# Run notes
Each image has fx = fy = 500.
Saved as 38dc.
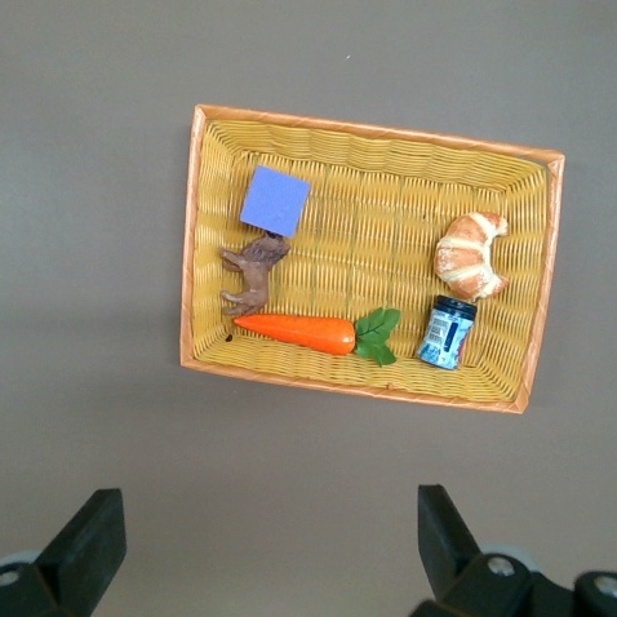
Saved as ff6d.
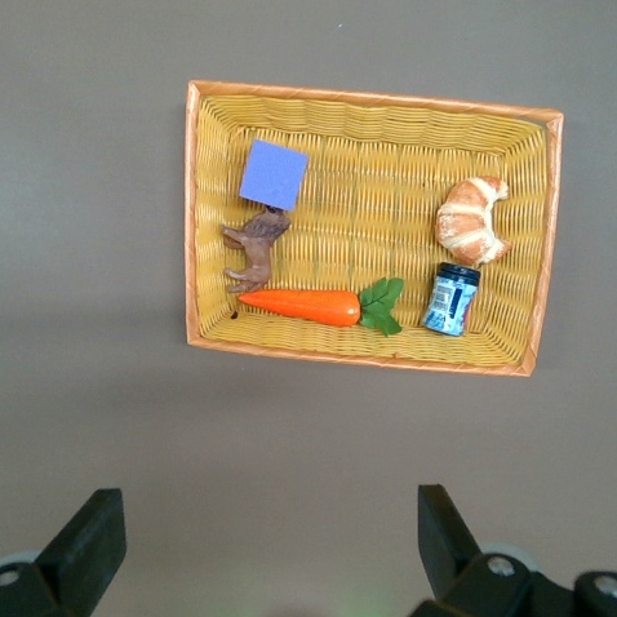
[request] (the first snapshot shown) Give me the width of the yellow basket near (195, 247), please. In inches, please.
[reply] 15.5
